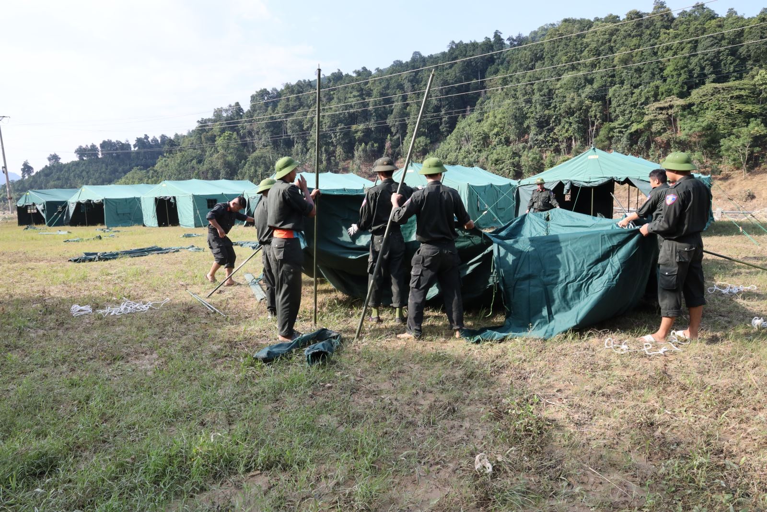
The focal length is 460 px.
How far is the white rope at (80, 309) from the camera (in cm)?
643.4
